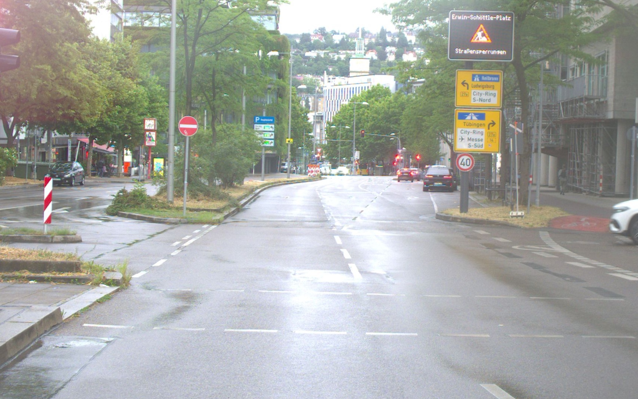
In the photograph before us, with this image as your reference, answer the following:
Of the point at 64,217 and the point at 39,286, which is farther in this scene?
the point at 64,217

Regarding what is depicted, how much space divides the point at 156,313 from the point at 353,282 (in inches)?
187

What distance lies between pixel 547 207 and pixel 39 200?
71.9 feet

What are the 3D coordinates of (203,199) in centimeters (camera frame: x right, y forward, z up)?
(-410, 4571, 0)

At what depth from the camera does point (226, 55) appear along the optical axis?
56.6m

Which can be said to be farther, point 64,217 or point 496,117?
point 496,117

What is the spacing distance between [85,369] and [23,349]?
34.1 inches

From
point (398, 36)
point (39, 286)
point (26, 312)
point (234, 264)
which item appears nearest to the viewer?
point (26, 312)

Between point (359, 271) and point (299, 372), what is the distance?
9625 millimetres

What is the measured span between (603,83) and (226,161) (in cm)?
3005

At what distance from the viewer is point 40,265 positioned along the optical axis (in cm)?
1700

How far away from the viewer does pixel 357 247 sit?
2654cm

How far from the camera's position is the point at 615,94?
222ft

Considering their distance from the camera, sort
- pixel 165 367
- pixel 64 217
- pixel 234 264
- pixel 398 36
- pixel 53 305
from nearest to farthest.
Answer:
1. pixel 165 367
2. pixel 53 305
3. pixel 234 264
4. pixel 64 217
5. pixel 398 36

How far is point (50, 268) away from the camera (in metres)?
17.0

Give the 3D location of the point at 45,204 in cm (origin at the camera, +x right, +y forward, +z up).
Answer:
(-589, 2765, -11)

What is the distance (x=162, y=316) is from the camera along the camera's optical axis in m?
13.5

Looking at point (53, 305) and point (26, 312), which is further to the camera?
point (53, 305)

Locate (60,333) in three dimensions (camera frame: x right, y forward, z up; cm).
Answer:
(-238, 1181, -123)

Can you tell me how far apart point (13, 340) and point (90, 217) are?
17.7 metres

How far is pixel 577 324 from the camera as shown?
13.6 metres

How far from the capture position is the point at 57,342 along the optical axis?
11514 mm

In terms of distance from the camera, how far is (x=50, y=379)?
9619 millimetres
